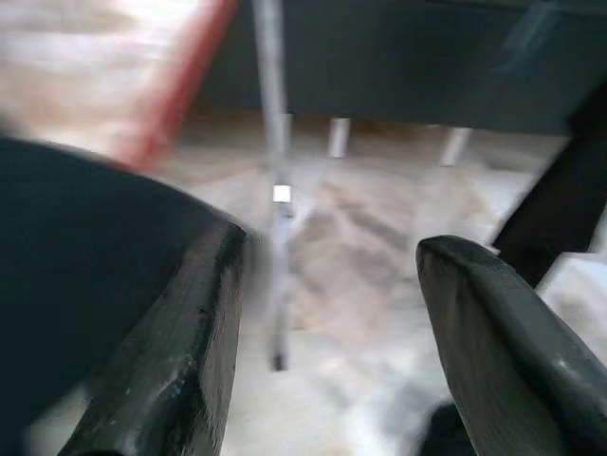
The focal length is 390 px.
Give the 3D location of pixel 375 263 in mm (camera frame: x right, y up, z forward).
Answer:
(171, -92, 1007)

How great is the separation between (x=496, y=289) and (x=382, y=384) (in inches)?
32.19

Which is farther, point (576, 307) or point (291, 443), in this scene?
point (576, 307)

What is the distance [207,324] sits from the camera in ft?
0.201

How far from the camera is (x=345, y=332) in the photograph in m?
0.875

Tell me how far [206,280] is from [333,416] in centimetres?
78.7

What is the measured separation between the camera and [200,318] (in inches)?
2.43

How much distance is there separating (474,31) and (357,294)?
67.7 centimetres

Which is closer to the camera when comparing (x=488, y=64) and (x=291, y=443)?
(x=291, y=443)

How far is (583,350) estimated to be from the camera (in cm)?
6.6

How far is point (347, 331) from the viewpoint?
2.884 feet

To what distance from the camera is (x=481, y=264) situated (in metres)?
0.074

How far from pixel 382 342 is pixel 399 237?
0.319 m

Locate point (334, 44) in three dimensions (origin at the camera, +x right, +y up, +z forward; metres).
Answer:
(0.061, 0.440, 0.934)

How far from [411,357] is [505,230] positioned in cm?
34.3

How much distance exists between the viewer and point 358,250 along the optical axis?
103.4 centimetres

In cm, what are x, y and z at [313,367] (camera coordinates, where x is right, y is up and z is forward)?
(1.0, -29.4, 82.3)

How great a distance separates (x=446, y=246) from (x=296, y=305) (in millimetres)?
842

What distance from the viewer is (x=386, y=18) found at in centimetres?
89.1

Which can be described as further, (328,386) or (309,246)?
(309,246)

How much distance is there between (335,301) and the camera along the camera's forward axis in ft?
3.032
